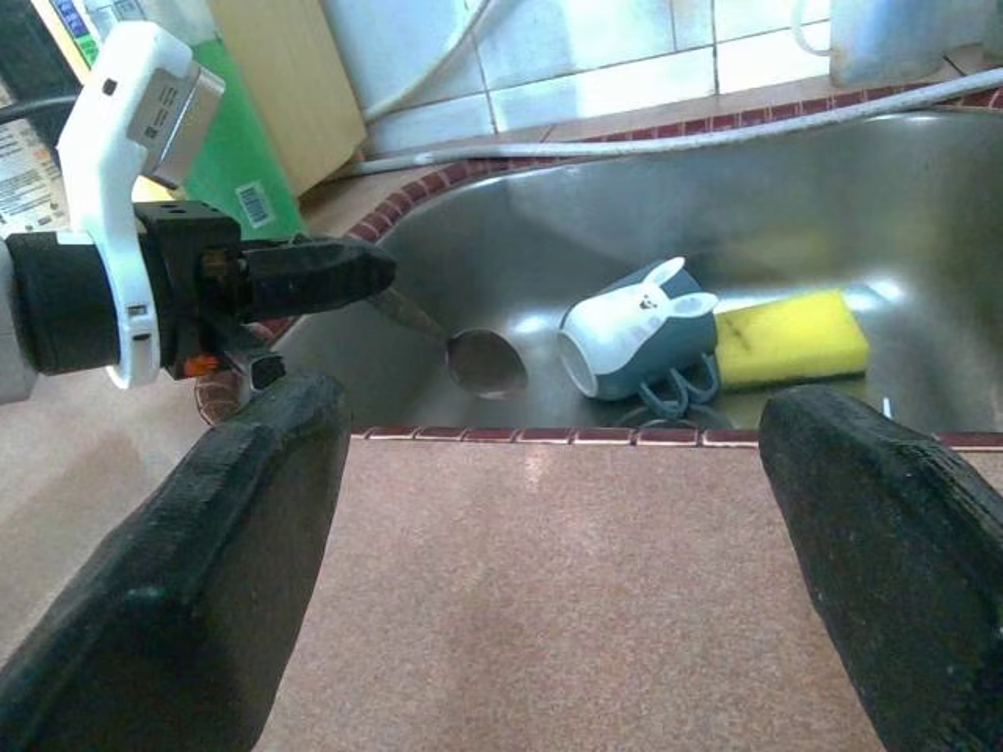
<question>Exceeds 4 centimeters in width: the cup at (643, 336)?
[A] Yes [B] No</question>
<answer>[A]</answer>
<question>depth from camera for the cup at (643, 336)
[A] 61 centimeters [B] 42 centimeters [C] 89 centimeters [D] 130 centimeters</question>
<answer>[B]</answer>
